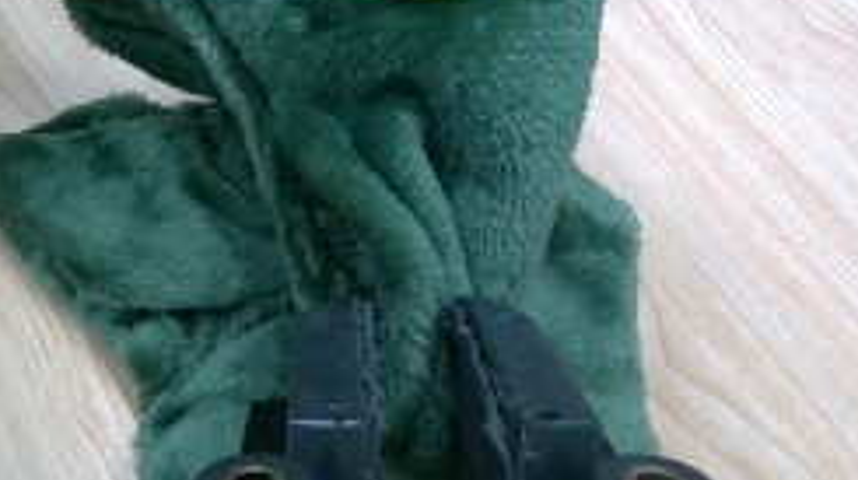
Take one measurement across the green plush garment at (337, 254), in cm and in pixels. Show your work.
Physical span ~ 14.0 cm
Opposite edges: (39, 279), (636, 231)
Apparent span = sqrt((636 - 39)**2 + (279 - 231)**2) = 599 px
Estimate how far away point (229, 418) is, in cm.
13.8
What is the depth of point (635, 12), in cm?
27.1
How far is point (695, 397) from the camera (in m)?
0.197
